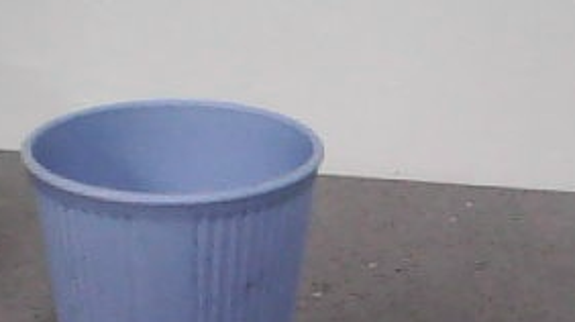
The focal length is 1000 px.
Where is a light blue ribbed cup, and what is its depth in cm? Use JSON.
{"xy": [170, 198], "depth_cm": 23.6}
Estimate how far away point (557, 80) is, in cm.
51.4
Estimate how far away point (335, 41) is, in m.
0.535
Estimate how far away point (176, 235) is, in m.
0.240
